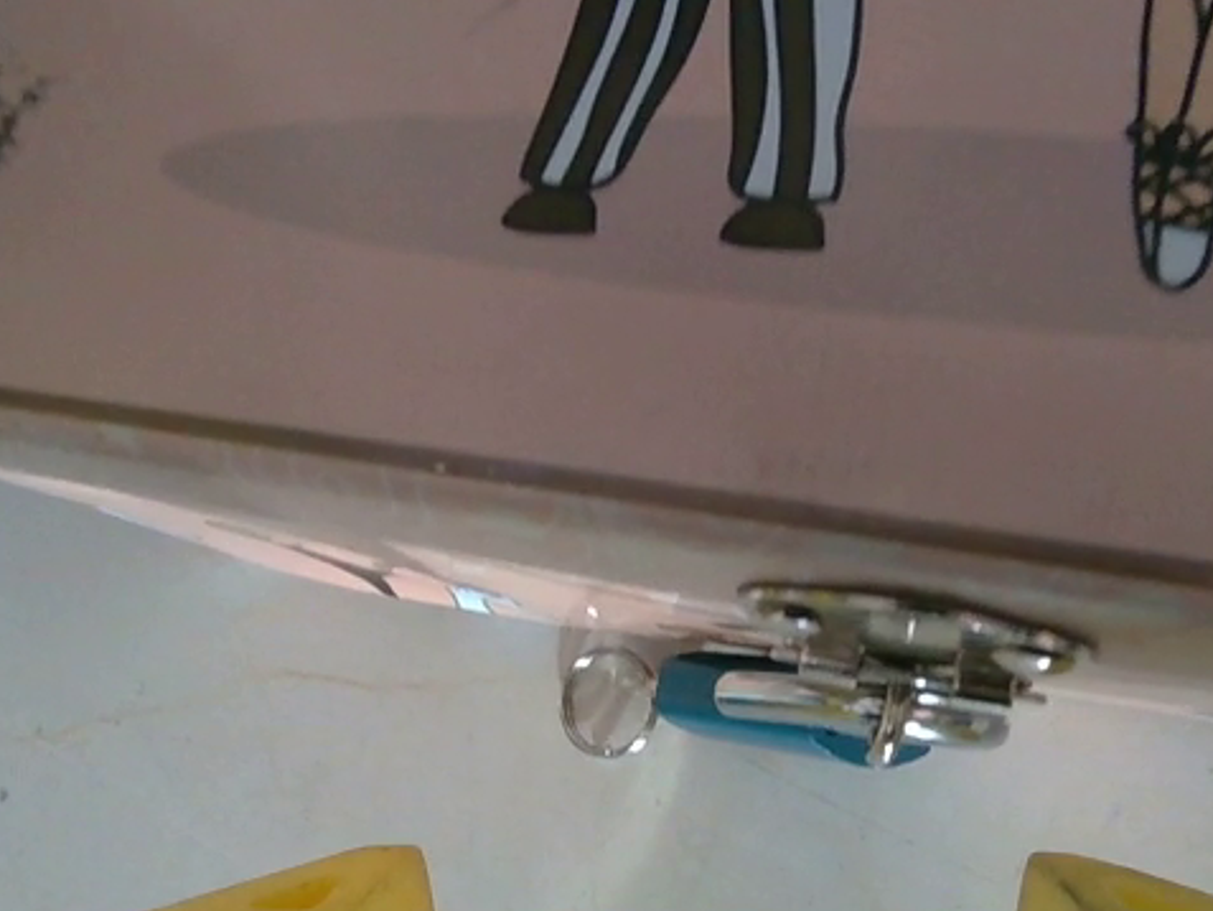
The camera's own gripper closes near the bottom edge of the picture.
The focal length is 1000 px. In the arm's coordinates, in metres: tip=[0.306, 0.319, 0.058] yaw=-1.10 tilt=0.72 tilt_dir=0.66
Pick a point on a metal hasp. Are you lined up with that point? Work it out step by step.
Metal hasp: at (896, 667)
Where the gripper would land if lowered straight down: (777, 863)
Gap right in the picture: about 0.016 m
Gap up in the picture: about 0.021 m
Picture right, in the arm's axes = (cos(yaw), sin(yaw)) = (cos(-1.10), sin(-1.10)) = (0.454, -0.891)
Picture up, in the arm's axes = (-sin(yaw), cos(yaw)) = (0.891, 0.454)
Move = gap right * picture right + gap up * picture up = 0.016 * (0.454, -0.891) + 0.021 * (0.891, 0.454) = (0.026, -0.005) m
Target = tip + move = (0.306, 0.319) + (0.026, -0.005) = (0.332, 0.314) m
Distance to move = sqrt(0.026^2 + (-0.005)^2) = 0.026 m
Lined up (within 0.02 m)? 0.026 >= 0.02, so no
